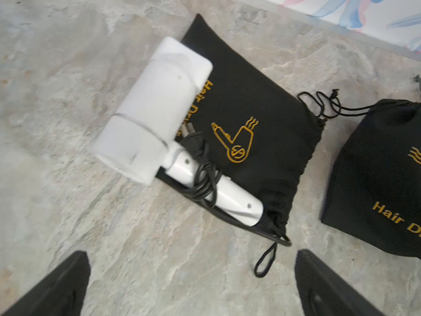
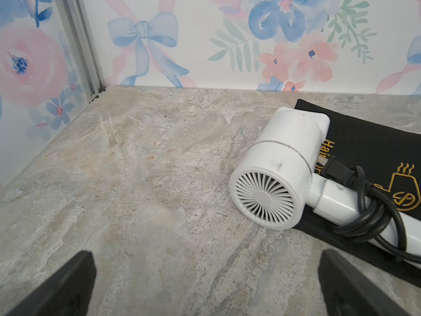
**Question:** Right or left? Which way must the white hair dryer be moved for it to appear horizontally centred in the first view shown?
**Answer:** Right

